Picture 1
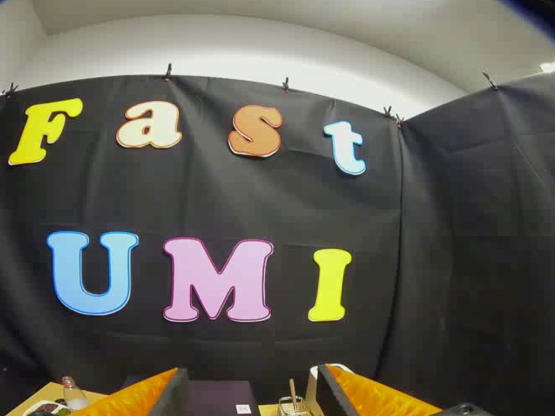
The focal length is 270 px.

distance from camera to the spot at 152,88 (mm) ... 907
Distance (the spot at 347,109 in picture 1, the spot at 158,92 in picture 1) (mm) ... 813
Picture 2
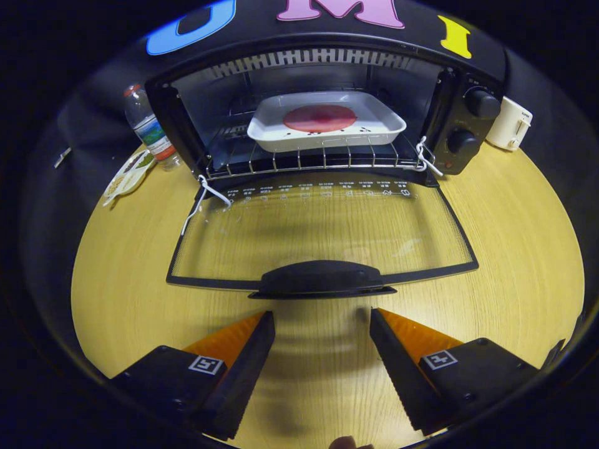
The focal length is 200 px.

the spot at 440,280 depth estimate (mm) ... 143
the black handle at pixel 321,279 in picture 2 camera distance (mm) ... 162
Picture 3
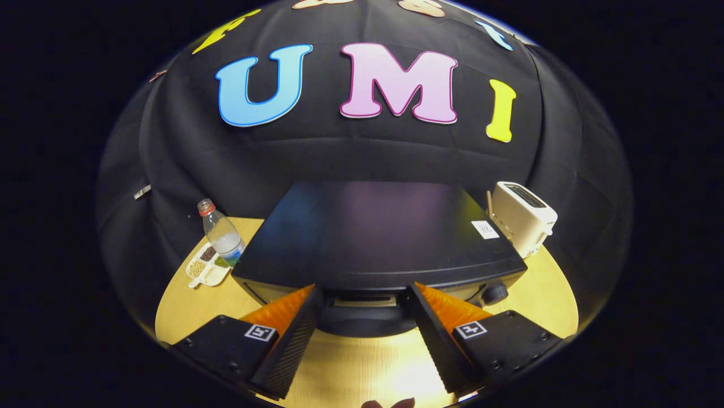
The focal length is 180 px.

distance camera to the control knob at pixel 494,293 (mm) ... 154
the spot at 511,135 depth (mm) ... 507
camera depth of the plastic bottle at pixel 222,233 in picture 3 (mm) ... 261
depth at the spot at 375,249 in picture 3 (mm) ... 195
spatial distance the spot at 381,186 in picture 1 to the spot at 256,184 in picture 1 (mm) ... 536
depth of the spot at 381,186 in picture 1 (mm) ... 1088
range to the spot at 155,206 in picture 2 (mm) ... 254
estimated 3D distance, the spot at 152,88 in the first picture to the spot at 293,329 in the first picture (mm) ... 1180
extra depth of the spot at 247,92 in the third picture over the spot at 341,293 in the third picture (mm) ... 215
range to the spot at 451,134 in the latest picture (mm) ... 515
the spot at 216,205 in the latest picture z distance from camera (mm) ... 581
